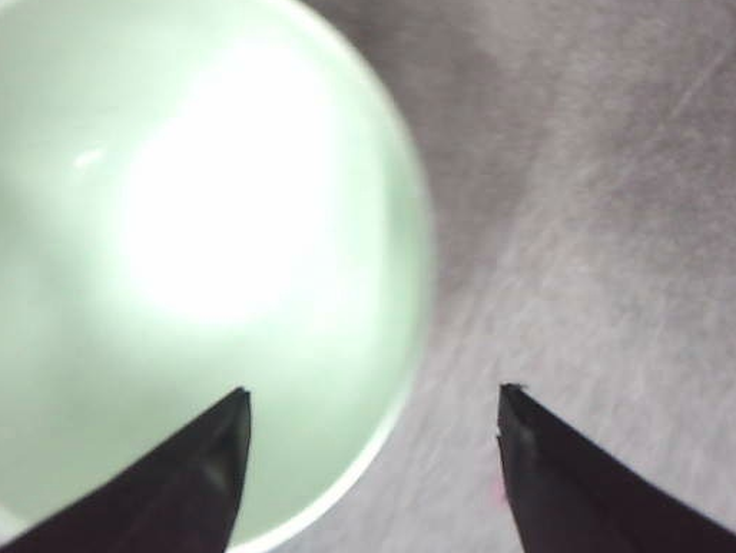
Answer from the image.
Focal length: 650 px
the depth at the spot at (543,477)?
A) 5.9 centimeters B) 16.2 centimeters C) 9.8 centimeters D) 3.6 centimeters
C) 9.8 centimeters
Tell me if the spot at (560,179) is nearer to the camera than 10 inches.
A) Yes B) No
A) Yes
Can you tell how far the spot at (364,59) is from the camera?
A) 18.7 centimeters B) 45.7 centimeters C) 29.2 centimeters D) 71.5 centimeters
A) 18.7 centimeters
